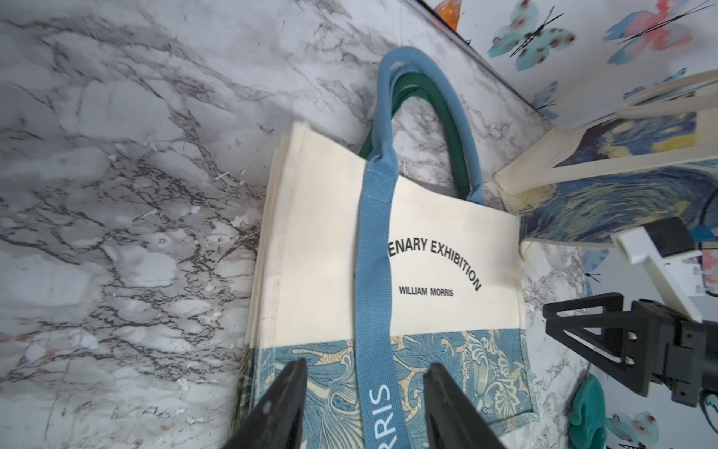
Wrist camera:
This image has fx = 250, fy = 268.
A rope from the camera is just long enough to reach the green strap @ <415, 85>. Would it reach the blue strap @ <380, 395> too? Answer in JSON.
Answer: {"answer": "yes"}
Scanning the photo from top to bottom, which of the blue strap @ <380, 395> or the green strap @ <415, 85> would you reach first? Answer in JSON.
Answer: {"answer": "the green strap"}
